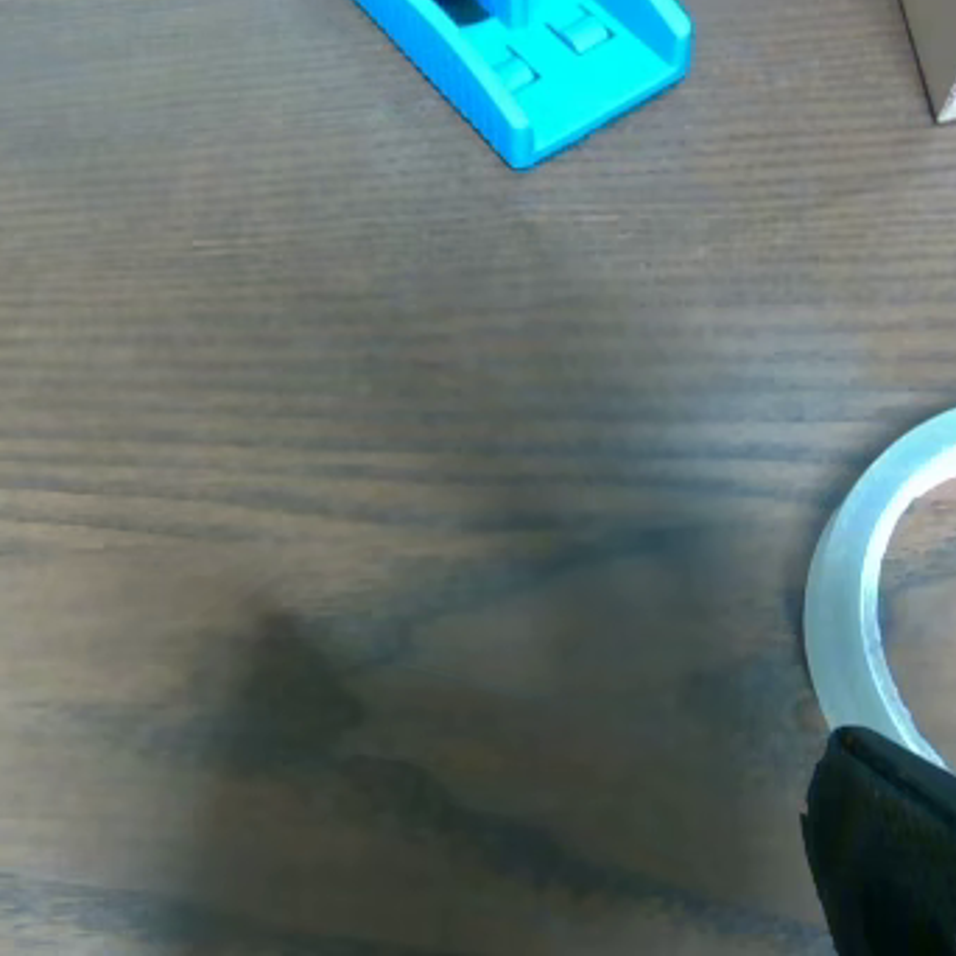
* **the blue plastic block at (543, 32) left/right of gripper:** right
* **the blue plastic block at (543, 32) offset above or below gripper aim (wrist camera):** up: 6.7 centimeters
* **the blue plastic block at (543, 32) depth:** 22.8 centimeters
